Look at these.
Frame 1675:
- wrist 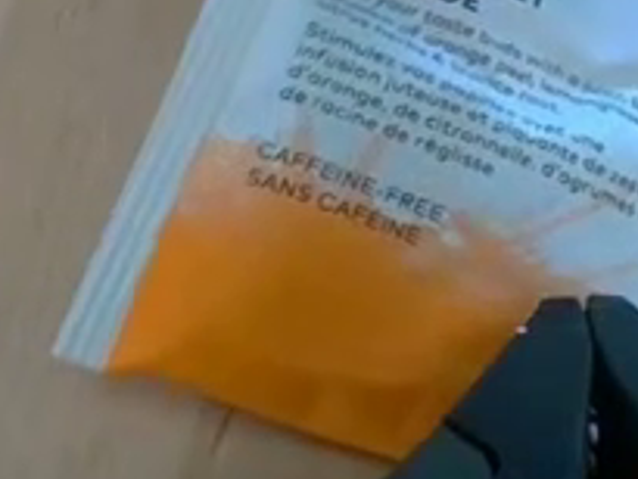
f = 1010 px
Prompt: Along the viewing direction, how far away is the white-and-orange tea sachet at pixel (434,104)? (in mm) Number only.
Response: 119

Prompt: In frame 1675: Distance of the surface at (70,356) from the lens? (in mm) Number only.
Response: 107

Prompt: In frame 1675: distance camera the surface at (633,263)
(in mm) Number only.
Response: 114

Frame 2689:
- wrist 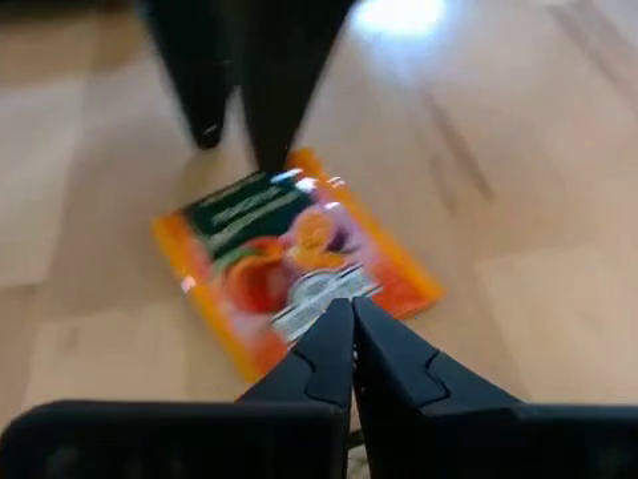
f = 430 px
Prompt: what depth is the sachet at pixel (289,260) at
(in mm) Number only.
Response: 142

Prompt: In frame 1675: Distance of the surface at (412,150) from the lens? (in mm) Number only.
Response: 117

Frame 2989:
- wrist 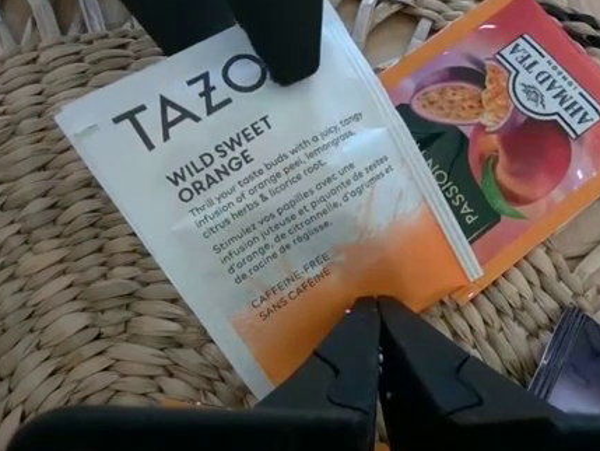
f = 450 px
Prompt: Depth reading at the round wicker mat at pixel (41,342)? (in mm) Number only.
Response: 115

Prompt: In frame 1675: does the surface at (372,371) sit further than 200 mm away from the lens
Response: Nope

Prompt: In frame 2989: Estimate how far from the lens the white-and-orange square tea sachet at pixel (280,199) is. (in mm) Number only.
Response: 102

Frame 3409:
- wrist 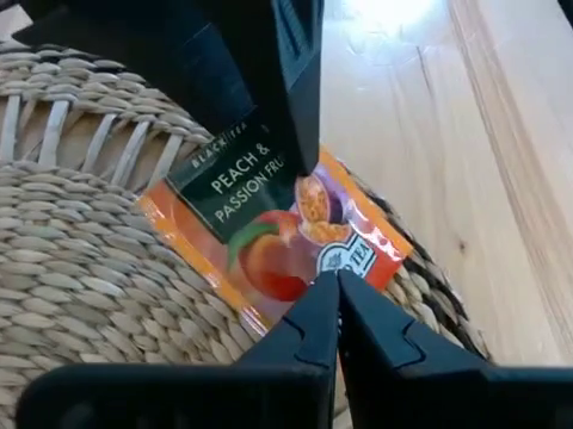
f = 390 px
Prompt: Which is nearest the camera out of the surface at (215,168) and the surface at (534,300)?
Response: surface at (215,168)

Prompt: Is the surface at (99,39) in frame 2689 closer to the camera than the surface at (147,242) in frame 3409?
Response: Nope

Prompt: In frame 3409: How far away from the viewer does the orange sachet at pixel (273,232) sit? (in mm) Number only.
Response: 121

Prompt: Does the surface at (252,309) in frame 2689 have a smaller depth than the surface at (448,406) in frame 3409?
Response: Nope

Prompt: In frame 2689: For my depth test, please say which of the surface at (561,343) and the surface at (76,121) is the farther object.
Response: surface at (76,121)

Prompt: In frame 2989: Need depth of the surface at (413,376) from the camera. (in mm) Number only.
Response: 69

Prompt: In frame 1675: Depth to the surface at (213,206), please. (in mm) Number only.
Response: 113

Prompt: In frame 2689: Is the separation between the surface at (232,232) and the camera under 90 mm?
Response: Nope

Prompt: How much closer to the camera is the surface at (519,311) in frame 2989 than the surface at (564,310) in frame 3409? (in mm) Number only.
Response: 35

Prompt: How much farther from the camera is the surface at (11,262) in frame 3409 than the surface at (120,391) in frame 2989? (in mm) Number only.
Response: 22

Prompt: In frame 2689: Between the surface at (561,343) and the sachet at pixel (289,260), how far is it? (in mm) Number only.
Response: 86

